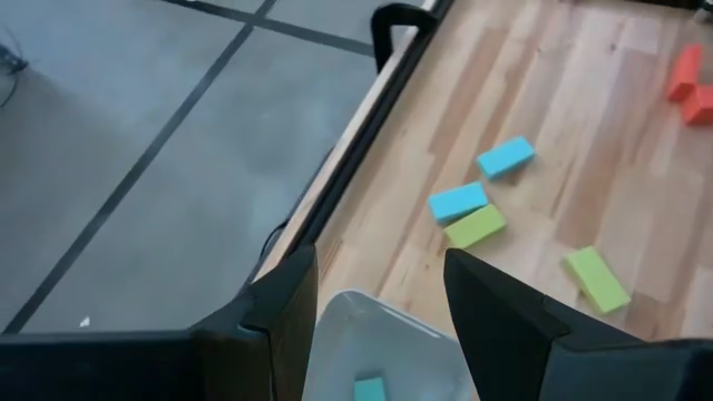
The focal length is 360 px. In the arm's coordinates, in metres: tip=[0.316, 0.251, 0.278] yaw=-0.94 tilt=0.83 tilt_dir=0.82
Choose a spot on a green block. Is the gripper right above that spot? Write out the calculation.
Green block: pixel (484, 222)
Going straight down, the gripper lands at: (427, 344)
Gap right in the picture ≈ 0.070 m
Gap up in the picture ≈ 0.125 m
Picture right, in the arm's axes = (cos(yaw), sin(yaw)) = (cos(-0.94), sin(-0.94)) = (0.590, -0.808)
Picture up, in the arm's axes = (-sin(yaw), cos(yaw)) = (0.808, 0.590)
Move = gap right × picture right + gap up × picture up = 0.070 × (0.590, -0.808) + 0.125 × (0.808, 0.590) = (0.142, 0.017) m
Goal = tip + move = (0.316, 0.251) + (0.142, 0.017) = (0.458, 0.268) m
Distance to move = √(0.142² + 0.017²) = 0.143 m
Lined up (within 0.02 m)? 0.143 ≥ 0.02, so no
